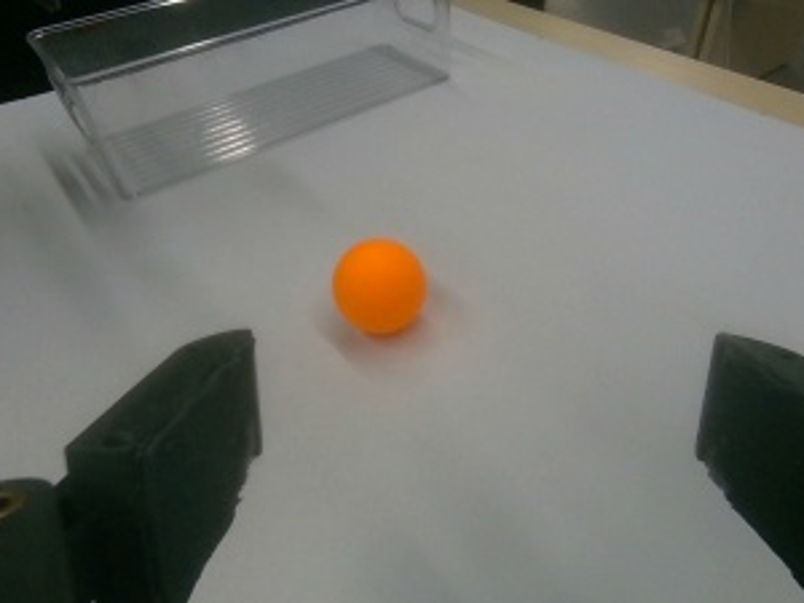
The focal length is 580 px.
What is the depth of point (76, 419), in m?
0.236
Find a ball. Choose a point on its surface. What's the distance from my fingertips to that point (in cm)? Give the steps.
Where the fingertips would meet: at (471, 355), depth ≈ 11.2 cm
Ball: at (379, 285), depth ≈ 23.6 cm
Forward = object depth − fingertip depth = 23.6 − 11.2 = 12.4 cm
Right of the fingertips ≈ -2.7 cm
Down from the fingertips ≈ -2.1 cm
Total distance = √(forward² + right² + down²) = √(12.4² + (-2.7)² + (-2.1)²) = 12.9 cm
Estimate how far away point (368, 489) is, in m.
0.209
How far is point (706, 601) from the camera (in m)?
0.177
